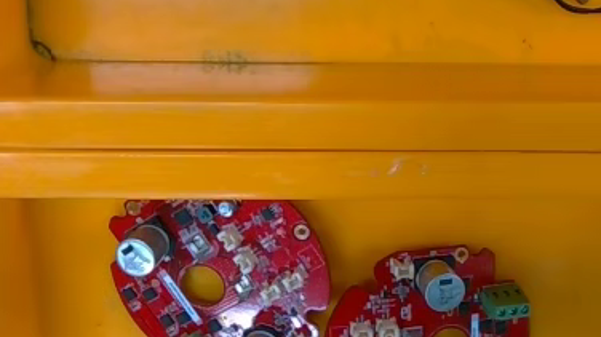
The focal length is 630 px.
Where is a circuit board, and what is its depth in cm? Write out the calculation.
Location: (272, 267)
Opposite edges: (117, 289), (328, 289)
Apparent span = 328 - 117 = 211 px
Physical span ~ 9.0 cm
Distance = focal length * physical span / apparent span = 630 * 9.0 / 211 = 26.9 cm
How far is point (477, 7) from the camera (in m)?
0.25
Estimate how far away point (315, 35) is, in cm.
24.7
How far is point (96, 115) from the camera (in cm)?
18.7
